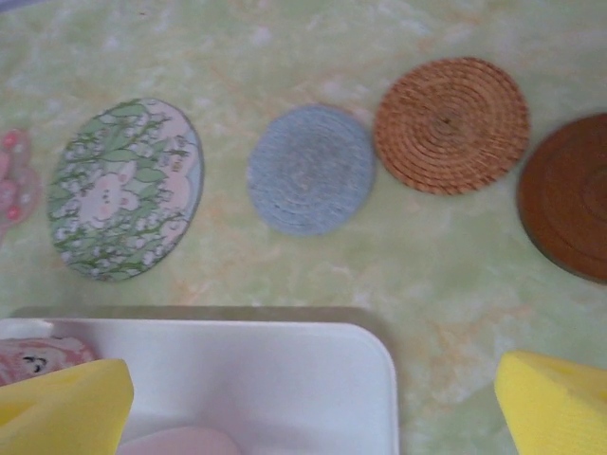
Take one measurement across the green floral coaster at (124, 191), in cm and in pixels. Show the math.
Physical span ≈ 17.9 cm
Opposite edges: (90, 277), (160, 102)
Apparent span = √((160 - 90)² + (277 - 102)²) = 188 px
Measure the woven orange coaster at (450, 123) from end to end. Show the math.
Physical span ≈ 10.6 cm
Opposite edges: (374, 133), (528, 119)
Apparent span = √((528 - 374)² + (133 - 119)²) = 155 px
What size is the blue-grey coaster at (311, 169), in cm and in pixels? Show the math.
Physical span ≈ 10.4 cm
Opposite edges: (248, 170), (375, 170)
Apparent span = 375 - 248 = 127 px
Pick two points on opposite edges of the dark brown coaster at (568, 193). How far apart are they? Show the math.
Physical span ≈ 9.2 cm
Opposite edges: (561, 127), (561, 267)
Apparent span = 267 - 127 = 140 px
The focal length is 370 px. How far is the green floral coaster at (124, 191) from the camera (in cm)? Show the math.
Distance = focal length · physical span / apparent span = 370 · 17.9 / 188 = 35.2 cm
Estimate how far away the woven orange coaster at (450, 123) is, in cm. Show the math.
Distance = focal length · physical span / apparent span = 370 · 10.6 / 155 = 25.3 cm
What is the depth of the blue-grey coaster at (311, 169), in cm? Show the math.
Distance = focal length · physical span / apparent span = 370 · 10.4 / 127 = 30.3 cm
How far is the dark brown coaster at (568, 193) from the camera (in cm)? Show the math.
Distance = focal length · physical span / apparent span = 370 · 9.2 / 140 = 24.3 cm
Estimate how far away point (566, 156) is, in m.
0.24
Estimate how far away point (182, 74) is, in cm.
36.1
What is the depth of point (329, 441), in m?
0.25
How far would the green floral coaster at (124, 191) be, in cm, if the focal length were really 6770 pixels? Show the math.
Distance = focal length · physical span / apparent span = 6770 · 17.9 / 188 = 644.6 cm
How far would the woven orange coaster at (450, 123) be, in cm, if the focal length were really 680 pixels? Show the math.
Distance = focal length · physical span / apparent span = 680 · 10.6 / 155 = 46.5 cm
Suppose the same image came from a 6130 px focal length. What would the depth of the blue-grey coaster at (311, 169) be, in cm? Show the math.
Distance = focal length · physical span / apparent span = 6130 · 10.4 / 127 = 502.0 cm
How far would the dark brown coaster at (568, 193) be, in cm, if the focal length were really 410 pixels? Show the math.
Distance = focal length · physical span / apparent span = 410 · 9.2 / 140 = 26.9 cm
